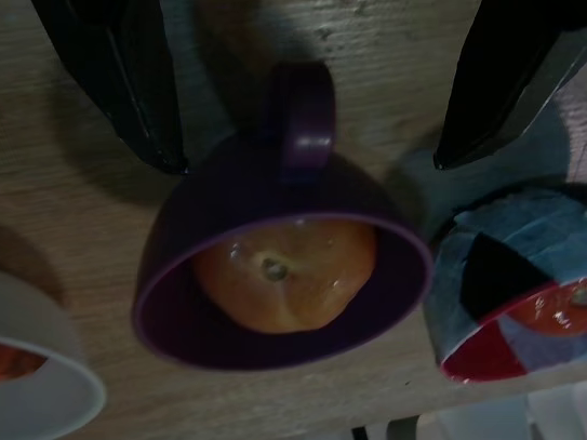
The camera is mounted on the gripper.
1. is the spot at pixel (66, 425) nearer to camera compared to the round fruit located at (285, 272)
No.
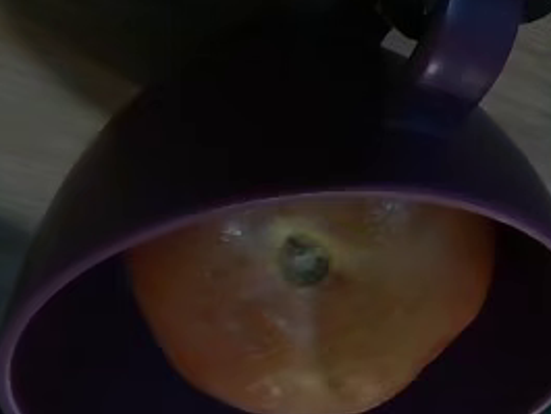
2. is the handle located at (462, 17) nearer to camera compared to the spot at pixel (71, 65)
Yes.
